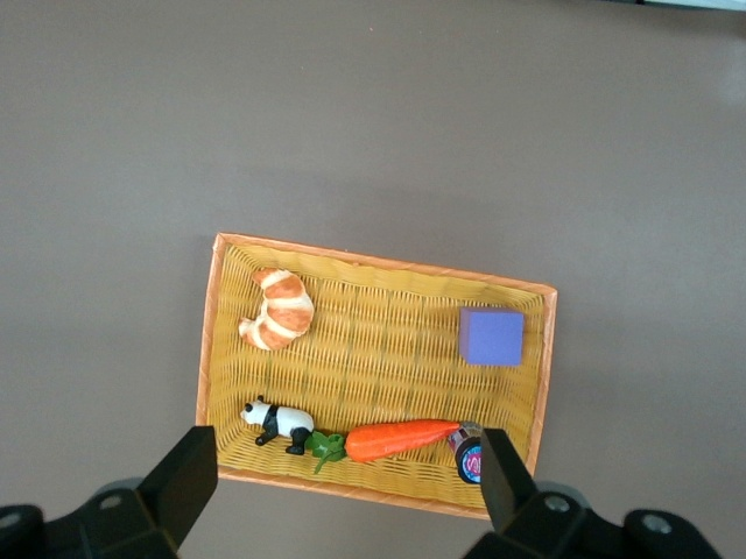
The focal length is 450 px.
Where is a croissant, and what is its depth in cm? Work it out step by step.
Position in the image: (286, 315)
Edges: (268, 349), (289, 272)
Size in pixels = sqrt((289 - 268)^2 + (349 - 272)^2) = 80 px
Real size ≈ 9.5 cm
Distance = focal length * real size / size in pixels = 450 * 9.5 / 80 = 53.4 cm
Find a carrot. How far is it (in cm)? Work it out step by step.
Position in the image: (368, 443)
Edges: (345, 448), (453, 421)
Size in pixels = sqrt((453 - 345)^2 + (448 - 421)^2) = 111 px
Real size ≈ 13.8 cm
Distance = focal length * real size / size in pixels = 450 * 13.8 / 111 = 55.9 cm
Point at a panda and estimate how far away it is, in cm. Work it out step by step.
Position in the image: (286, 422)
Edges: (240, 413), (307, 438)
Size in pixels = sqrt((307 - 240)^2 + (438 - 413)^2) = 72 px
Real size ≈ 8.8 cm
Distance = focal length * real size / size in pixels = 450 * 8.8 / 72 = 55.0 cm
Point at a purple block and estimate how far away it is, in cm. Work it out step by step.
Position in the image: (491, 332)
Edges: (491, 308), (491, 365)
Size in pixels = 365 - 308 = 57 px
Real size ≈ 6.4 cm
Distance = focal length * real size / size in pixels = 450 * 6.4 / 57 = 50.5 cm
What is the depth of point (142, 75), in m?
0.560
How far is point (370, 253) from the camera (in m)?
0.573
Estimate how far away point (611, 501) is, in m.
0.592
